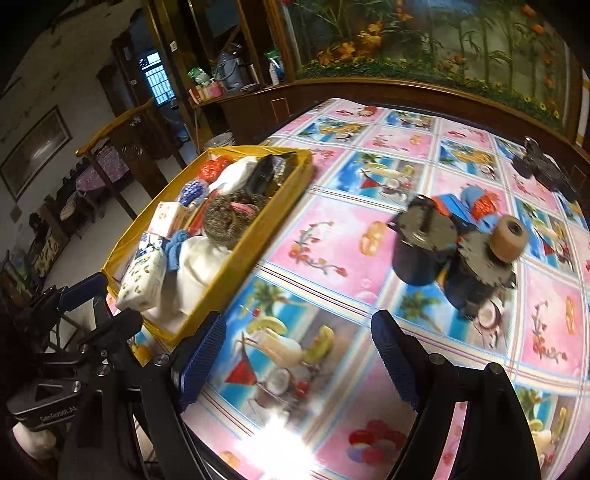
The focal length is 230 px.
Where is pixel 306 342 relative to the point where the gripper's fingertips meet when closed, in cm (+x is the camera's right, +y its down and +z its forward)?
(0.6, 4.2, 5.9)

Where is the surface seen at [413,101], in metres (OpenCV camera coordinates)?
(0.607, -0.800, 0.894)

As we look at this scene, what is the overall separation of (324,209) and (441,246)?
0.541ft

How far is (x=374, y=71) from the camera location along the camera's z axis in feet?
3.023

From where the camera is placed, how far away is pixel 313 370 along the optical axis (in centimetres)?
17.2

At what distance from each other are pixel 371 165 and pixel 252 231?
231mm

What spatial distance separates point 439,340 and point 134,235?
437 mm

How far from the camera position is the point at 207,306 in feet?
0.645

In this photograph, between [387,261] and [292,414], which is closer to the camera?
[292,414]

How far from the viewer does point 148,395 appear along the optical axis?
5.2 cm

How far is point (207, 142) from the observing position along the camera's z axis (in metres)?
1.847

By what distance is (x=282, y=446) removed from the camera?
132 millimetres

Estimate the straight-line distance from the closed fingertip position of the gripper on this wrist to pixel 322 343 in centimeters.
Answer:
7.3

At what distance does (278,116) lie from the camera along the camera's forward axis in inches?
53.97

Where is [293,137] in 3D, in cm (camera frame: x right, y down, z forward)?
(-1.1, -24.6, 44.4)

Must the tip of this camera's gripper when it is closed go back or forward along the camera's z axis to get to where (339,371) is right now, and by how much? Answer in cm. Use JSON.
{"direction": "forward", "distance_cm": 3.8}

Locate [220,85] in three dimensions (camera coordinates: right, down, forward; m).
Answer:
(-0.636, -1.351, 1.388)

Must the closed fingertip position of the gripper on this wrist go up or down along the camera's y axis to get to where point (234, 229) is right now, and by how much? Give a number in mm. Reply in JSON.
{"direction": "up", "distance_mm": 62}

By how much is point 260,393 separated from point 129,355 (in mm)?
184

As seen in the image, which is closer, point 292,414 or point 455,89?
point 292,414

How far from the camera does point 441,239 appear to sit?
16.0 cm

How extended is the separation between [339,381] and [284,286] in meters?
0.110

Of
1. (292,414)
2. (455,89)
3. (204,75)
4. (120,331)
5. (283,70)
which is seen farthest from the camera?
(204,75)

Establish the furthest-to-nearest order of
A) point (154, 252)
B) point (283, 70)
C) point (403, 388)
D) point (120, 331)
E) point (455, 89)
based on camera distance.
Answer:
point (283, 70)
point (455, 89)
point (154, 252)
point (120, 331)
point (403, 388)

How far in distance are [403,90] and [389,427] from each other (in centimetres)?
133.2

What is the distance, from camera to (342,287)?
217 mm

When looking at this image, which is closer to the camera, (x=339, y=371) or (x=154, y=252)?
(x=339, y=371)
